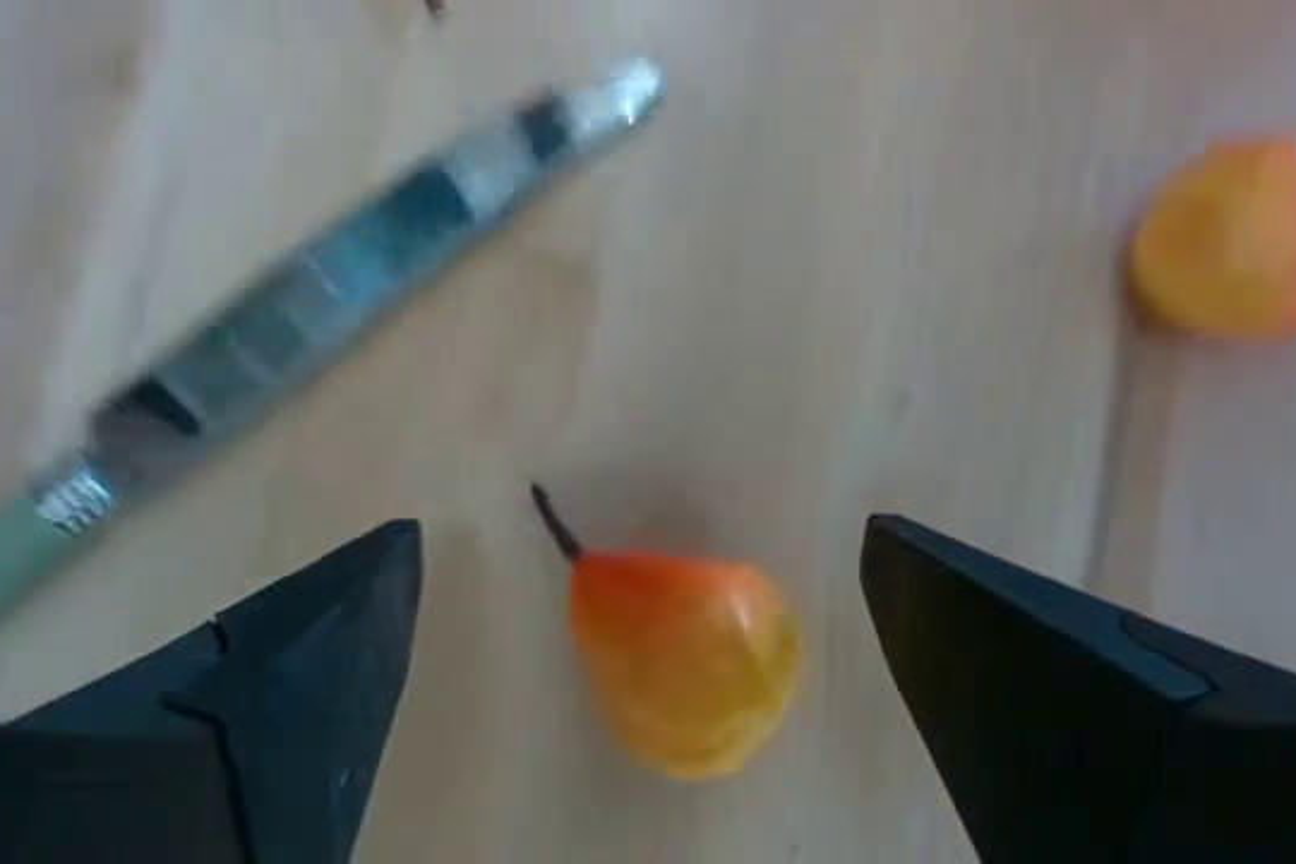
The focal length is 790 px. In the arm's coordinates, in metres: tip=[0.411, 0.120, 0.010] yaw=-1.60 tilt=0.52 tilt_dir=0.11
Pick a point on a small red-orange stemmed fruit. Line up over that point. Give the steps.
Small red-orange stemmed fruit: at (682, 622)
Spot straight below the gripper: (660, 560)
Offset right in the image ≈ 0.003 m
Offset up in the image ≈ -0.008 m
Image right, in the arm's axes = (cos(yaw), sin(yaw)) = (cos(-1.60), sin(-1.60)) = (-0.029, -1.000)
Image up, in the arm's axes = (-sin(yaw), cos(yaw)) = (1.000, -0.029)
Move = offset right * image right + offset up * image up = 0.003 * (-0.029, -1.000) + (-0.008) * (1.000, -0.029) = (-0.008, -0.003) m
Target = tip + move = (0.411, 0.120) + (-0.008, -0.003) = (0.403, 0.117) m
Length of the move = sqrt((-0.008)^2 + (-0.003)^2) = 0.009 m
Lined up before moving (within 0.02 m)? 0.009 < 0.02, so yes
